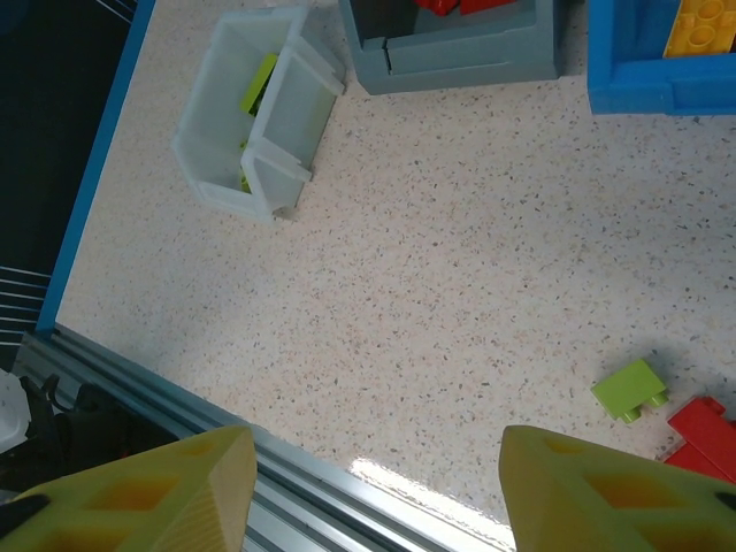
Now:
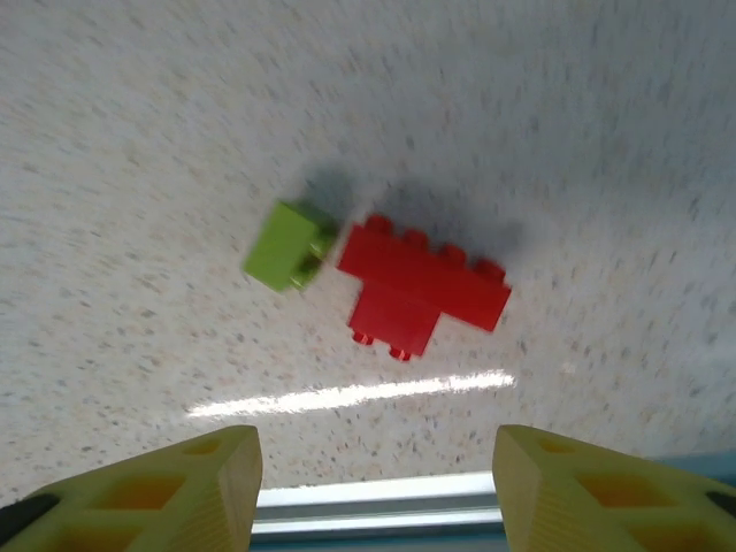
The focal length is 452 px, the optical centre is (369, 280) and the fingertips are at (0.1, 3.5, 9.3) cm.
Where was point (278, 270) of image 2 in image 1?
[620, 403]
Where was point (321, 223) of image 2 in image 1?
[665, 386]
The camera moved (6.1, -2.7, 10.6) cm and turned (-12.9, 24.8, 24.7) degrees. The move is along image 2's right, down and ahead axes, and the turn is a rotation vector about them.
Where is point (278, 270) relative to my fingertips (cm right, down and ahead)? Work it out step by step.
Match in image 1: (620, 403)
Lens distortion: small
Corrected for the turn = (620, 403) rotated by (12.9, -24.8, -24.7) degrees = (409, 231)
Parallax in x = 409 - 278 = 131 px
Pixels from centre = 409 - 369 = 40 px
Depth = (focal length * move right - pixels from centre * move ahead) / parallax = (452 * 6.1 - 40 * 10.6) / 131 = (2757.2 - 424) / 131 = 2333.2 / 131 = 17.8 cm
Right of the camera = (x - centre x) * depth / focal length = (278 - 369) * 17.8 / 452 = -3.6 cm
Down from the camera = (y - centre y) * depth / focal length = (270 - 280) * 17.8 / 452 = -0.4 cm
From the fingertips = (right, down, depth) - fingertips = (-3.6, -0.4, 17.8) - (0.1, 3.5, 9.3) = (-3.7, -3.9, 8.5) cm
Between the fingers? no
